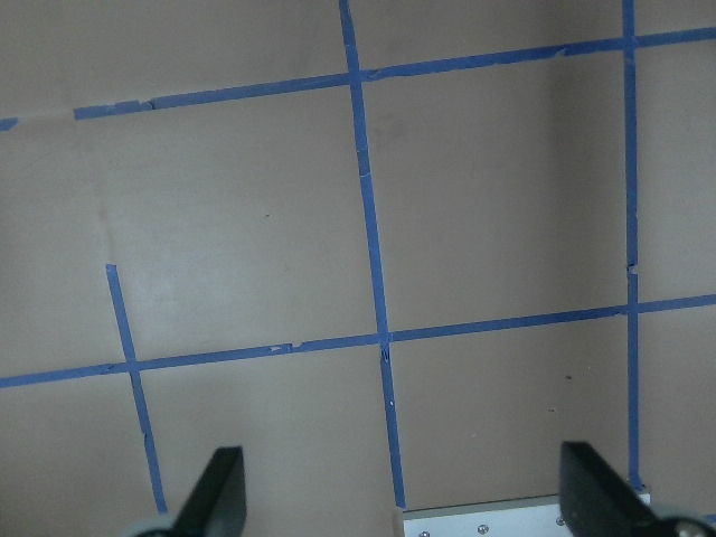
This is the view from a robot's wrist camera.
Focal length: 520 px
The range from the camera to pixel (392,512) is twenty-one inches.
The depth at pixel (640,228) is nineteen inches.
The range from the camera to pixel (84,332) is twenty inches.
The depth at pixel (568,303) is nineteen inches.
